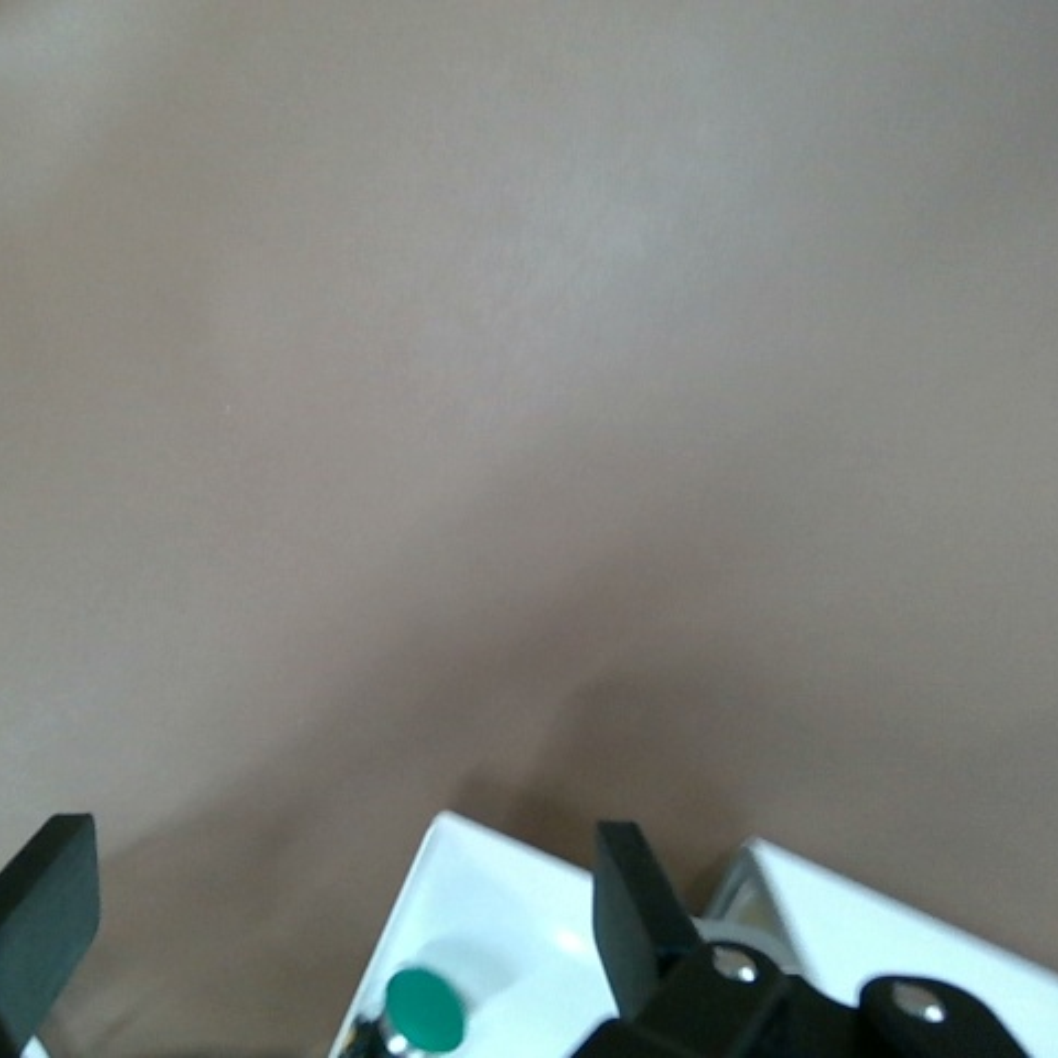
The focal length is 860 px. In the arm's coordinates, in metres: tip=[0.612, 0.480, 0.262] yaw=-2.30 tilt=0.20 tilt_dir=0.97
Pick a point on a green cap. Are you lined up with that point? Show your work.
Green cap: at (422, 1008)
Spot straight below the gripper: (486, 576)
Gap right in the image ≈ -0.019 m
Gap up in the image ≈ -0.170 m
Image right, in the arm's axes = (cos(yaw), sin(yaw)) = (cos(-2.30), sin(-2.30)) = (-0.666, -0.746)
Image up, in the arm's axes = (-sin(yaw), cos(yaw)) = (0.746, -0.666)
Move = gap right × image right + gap up × image up = -0.019 × (-0.666, -0.746) + (-0.170) × (0.746, -0.666) = (-0.114, 0.127) m
Target = tip + move = (0.612, 0.480) + (-0.114, 0.127) = (0.498, 0.607) m
Distance to move = √((-0.114)² + 0.127²) = 0.171 m
Lined up (within 0.02 m)? 0.171 ≥ 0.02, so no
